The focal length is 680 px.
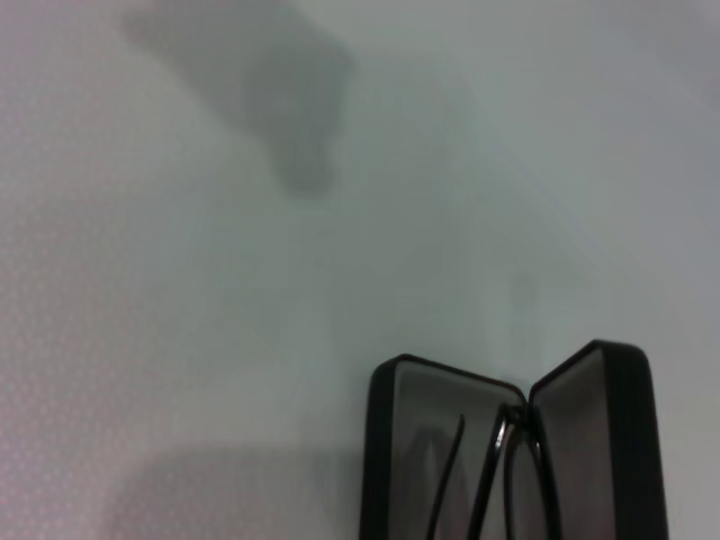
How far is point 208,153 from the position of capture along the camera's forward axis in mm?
253

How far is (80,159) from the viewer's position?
0.741 feet

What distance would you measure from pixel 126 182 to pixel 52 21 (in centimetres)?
6.3

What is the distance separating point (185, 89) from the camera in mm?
257

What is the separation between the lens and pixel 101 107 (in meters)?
0.24

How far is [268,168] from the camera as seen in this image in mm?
266

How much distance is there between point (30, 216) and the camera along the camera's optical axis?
21.1 centimetres

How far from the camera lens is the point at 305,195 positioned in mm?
271

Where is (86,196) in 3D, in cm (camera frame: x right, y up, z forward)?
(-9.1, 2.4, 22.2)

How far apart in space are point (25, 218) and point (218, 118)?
8.1 cm

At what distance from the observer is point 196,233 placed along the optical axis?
0.24 m

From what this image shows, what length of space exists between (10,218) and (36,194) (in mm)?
12

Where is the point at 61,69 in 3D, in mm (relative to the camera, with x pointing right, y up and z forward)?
(-104, 69, 233)

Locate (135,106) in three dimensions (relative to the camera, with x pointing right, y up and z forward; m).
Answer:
(-0.082, 0.059, 0.243)

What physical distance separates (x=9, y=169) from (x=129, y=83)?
5.5 centimetres

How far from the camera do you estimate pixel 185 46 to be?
263 mm
